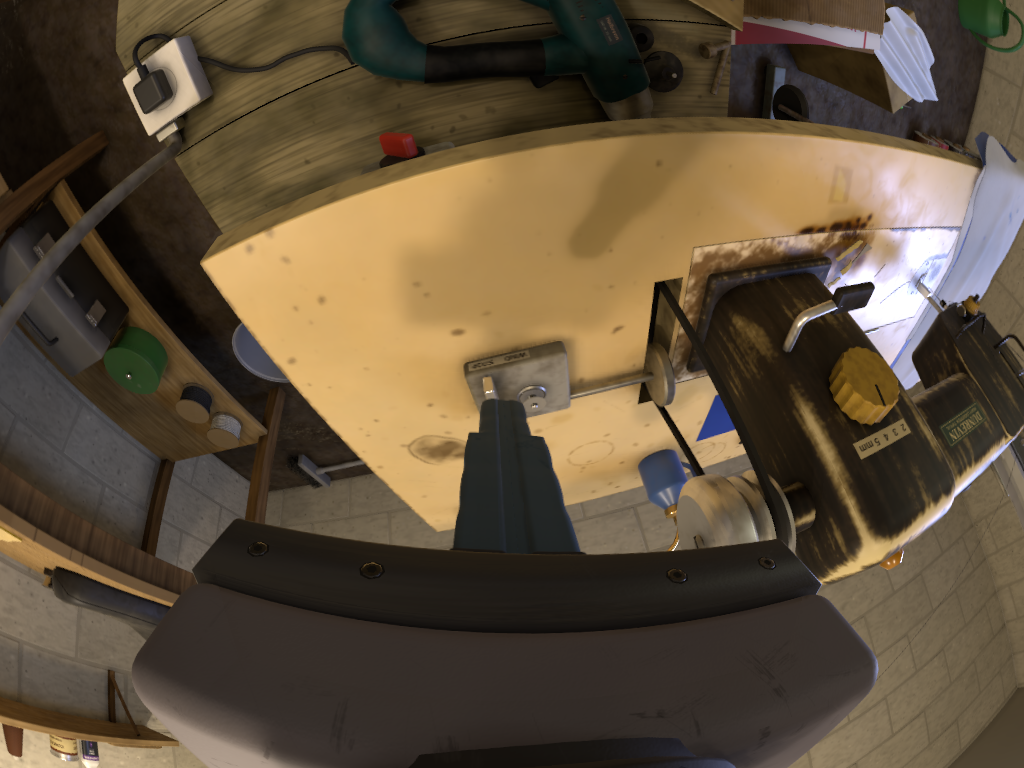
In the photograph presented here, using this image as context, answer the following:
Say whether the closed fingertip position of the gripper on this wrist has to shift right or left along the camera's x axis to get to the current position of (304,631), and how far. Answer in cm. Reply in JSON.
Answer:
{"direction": "left", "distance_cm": 2.6}

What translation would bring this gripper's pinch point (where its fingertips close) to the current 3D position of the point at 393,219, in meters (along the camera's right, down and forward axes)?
(-0.066, -0.118, 0.015)

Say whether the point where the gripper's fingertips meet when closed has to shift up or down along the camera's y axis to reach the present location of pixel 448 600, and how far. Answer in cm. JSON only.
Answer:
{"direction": "down", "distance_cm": 1.7}

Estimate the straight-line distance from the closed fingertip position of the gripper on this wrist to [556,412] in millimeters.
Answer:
212

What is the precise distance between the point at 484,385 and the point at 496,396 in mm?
14

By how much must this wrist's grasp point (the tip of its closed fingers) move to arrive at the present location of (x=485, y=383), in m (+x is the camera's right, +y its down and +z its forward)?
(-0.015, -0.020, 0.107)

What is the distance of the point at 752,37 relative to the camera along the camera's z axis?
37.9cm

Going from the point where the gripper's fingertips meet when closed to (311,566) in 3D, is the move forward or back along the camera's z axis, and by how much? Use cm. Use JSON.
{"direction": "back", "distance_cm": 14.5}

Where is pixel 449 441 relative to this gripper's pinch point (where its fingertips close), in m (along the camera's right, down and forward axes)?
(-0.061, 0.042, 0.214)

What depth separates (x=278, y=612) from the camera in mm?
50

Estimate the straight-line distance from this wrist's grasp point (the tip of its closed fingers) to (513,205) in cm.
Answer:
13.0

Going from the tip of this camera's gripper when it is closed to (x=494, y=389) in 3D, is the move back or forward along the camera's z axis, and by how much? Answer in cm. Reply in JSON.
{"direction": "forward", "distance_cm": 10.7}

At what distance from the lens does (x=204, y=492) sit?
149.6cm

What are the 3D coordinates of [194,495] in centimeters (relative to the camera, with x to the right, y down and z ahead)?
(-147.5, 51.8, 142.0)

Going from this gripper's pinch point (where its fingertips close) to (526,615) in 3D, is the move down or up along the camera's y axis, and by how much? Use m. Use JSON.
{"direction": "down", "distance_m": 0.019}

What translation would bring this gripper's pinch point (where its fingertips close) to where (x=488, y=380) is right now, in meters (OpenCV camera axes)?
(-0.013, -0.022, 0.109)

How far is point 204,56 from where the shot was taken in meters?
0.235

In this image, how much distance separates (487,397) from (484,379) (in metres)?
0.015

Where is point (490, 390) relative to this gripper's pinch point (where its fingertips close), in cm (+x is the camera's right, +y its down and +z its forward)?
(-1.1, -1.4, 10.3)
